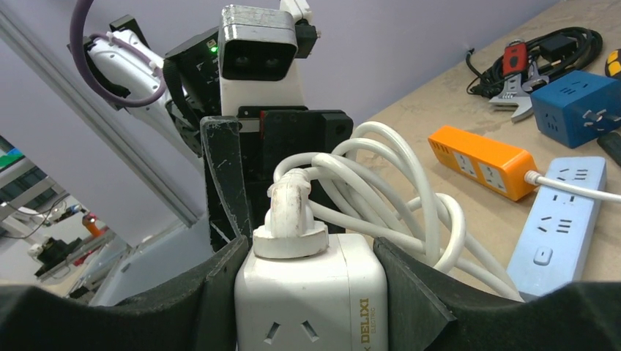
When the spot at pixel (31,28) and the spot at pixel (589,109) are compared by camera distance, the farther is the spot at pixel (31,28).
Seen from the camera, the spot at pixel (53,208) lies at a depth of 1.250 m.
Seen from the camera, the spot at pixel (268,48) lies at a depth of 0.177 m.
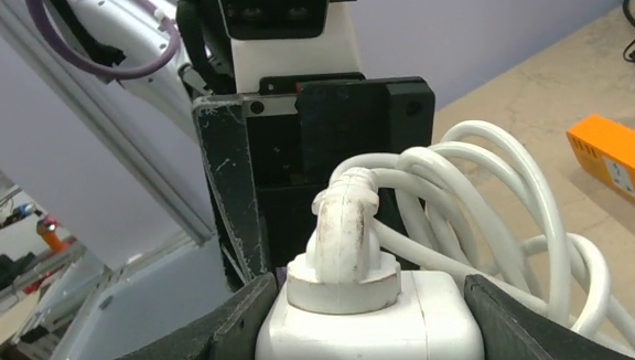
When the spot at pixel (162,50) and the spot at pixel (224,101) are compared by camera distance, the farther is the spot at pixel (162,50).
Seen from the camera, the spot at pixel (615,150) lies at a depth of 0.376 m.
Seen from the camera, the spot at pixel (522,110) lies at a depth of 0.601 m.
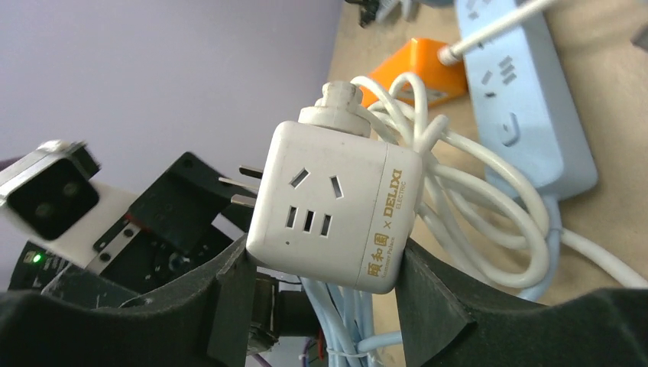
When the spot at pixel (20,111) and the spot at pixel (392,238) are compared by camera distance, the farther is the spot at pixel (20,111).
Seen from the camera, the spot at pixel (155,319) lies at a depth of 0.060 m.
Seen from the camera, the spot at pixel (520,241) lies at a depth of 0.174 m.
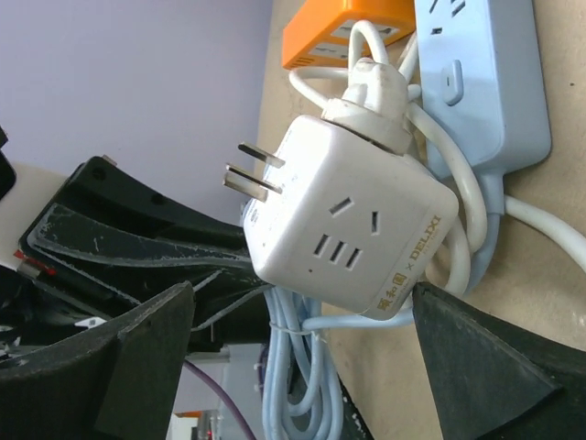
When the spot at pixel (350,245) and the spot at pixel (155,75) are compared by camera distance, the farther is the spot at pixel (155,75).
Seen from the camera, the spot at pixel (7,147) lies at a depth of 0.596 m.
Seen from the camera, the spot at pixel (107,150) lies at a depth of 0.631 m.
